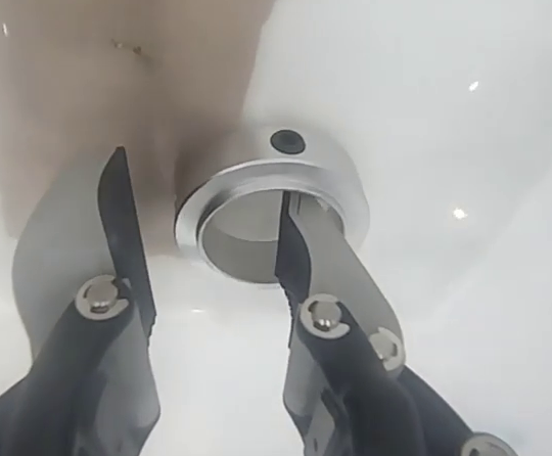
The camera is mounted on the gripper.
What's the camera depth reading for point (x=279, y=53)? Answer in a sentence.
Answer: The depth is 107 mm.
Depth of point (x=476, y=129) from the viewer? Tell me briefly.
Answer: About 128 mm.
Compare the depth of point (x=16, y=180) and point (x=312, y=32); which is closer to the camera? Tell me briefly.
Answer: point (x=312, y=32)
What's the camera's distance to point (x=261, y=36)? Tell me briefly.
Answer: Estimated at 103 mm.
